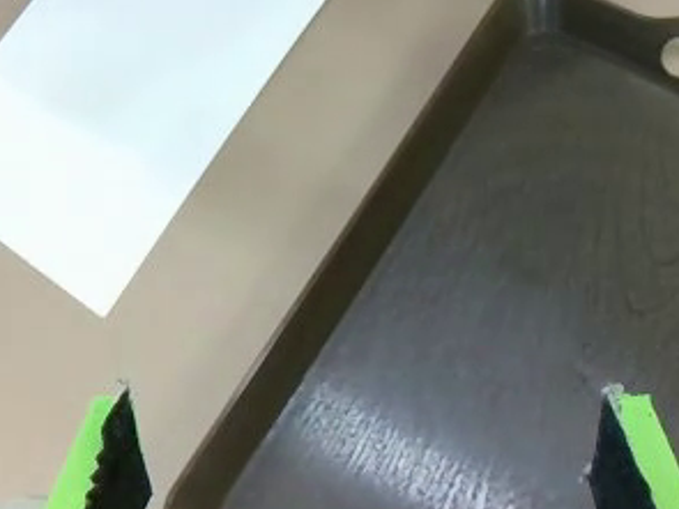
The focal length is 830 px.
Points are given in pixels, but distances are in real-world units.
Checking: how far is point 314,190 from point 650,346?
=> 20.9 centimetres
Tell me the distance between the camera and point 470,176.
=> 46.0 centimetres
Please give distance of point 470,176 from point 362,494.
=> 18.3 centimetres
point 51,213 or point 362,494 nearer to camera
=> point 362,494
